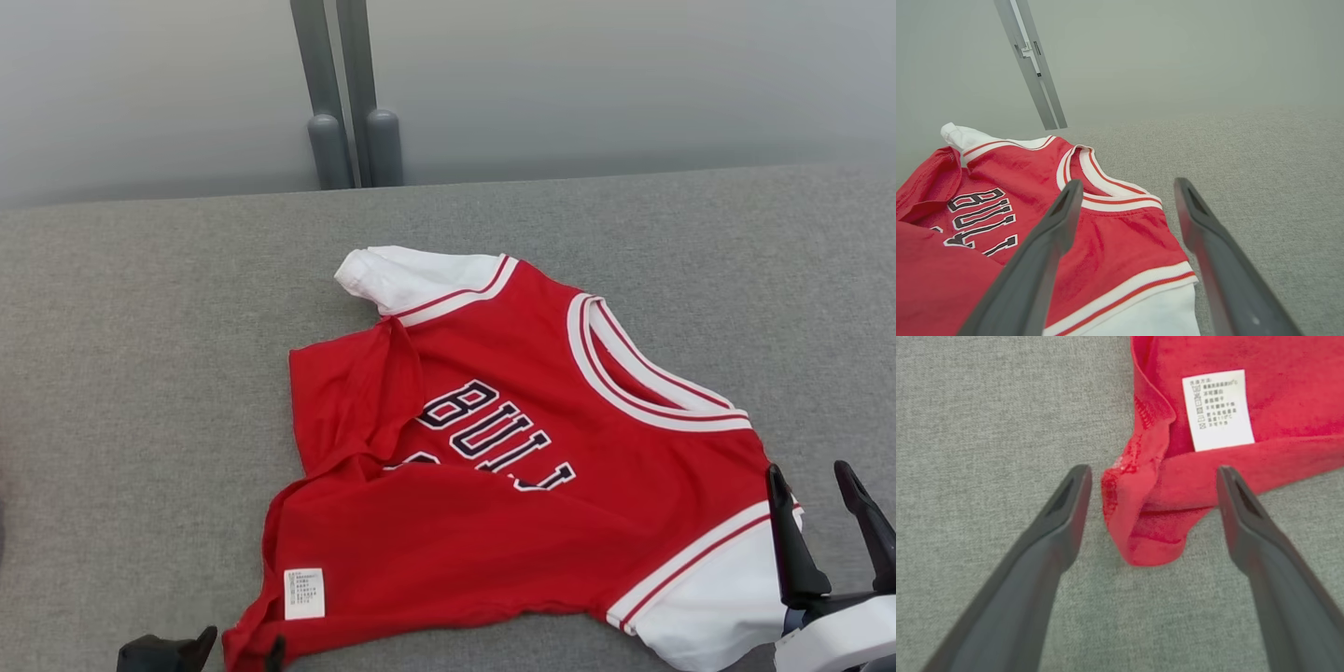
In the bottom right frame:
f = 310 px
Input: In the real world, how wide is the white care label at pixel (x=1218, y=409)? Tell me briefly.
Output: Looks like 26 millimeters.
Input: Report the depth value at the white care label at pixel (x=1218, y=409). Tell me briefly.
Output: 132 millimeters, roughly.
